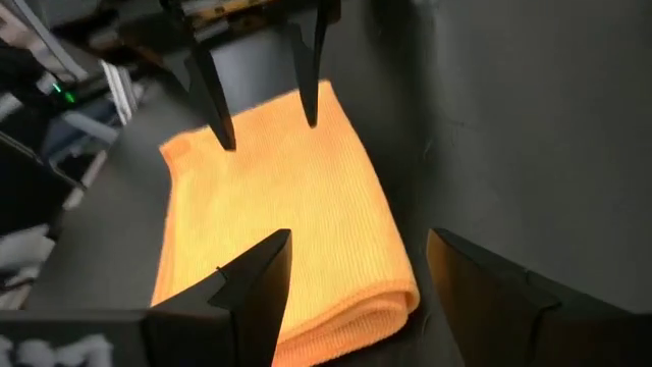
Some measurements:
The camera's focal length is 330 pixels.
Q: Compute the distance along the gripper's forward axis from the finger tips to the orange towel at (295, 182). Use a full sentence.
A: The forward distance from the fingertips along the approach axis to the orange towel is 10.7 cm.
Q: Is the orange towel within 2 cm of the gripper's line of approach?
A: No
